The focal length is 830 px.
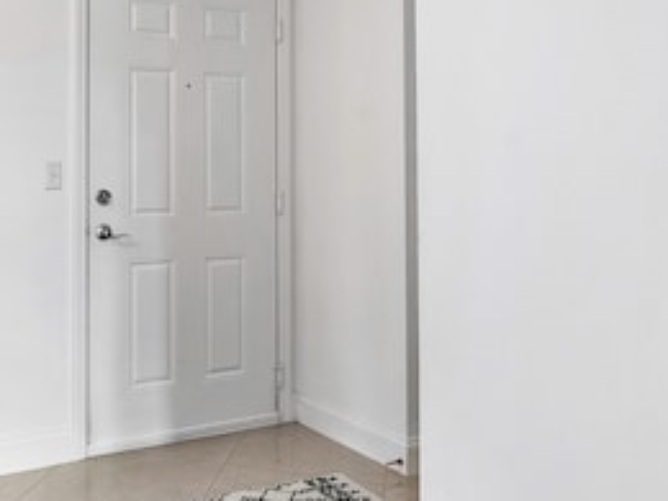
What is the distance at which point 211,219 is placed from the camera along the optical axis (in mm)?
3649

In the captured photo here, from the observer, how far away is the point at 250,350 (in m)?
3.82

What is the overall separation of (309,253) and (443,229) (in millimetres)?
2349

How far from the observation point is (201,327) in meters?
3.66

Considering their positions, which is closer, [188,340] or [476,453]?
[476,453]

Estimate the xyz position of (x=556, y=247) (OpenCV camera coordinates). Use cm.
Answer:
(34, -1, 139)

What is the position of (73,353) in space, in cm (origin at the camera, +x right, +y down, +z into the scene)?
(-104, 41, 325)

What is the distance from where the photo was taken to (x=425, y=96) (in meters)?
1.55

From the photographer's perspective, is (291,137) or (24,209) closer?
(24,209)

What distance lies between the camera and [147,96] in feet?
11.1

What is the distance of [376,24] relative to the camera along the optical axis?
3.45 m

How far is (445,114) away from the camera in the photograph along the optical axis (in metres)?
1.53

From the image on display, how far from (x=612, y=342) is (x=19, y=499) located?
2.30m

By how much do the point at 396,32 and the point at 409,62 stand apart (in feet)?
0.44

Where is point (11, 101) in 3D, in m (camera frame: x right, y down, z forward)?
(-1.24, -0.57, 3.01)

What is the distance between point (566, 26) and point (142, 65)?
234cm

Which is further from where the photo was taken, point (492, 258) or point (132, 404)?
point (132, 404)

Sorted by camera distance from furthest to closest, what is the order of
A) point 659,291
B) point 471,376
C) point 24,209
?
1. point 24,209
2. point 471,376
3. point 659,291

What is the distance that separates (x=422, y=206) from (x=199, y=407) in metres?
2.35

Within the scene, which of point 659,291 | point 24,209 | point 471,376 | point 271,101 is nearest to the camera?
point 659,291

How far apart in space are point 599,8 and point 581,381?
1.85 ft

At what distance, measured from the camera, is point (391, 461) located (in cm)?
350

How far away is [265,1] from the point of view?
3.71m
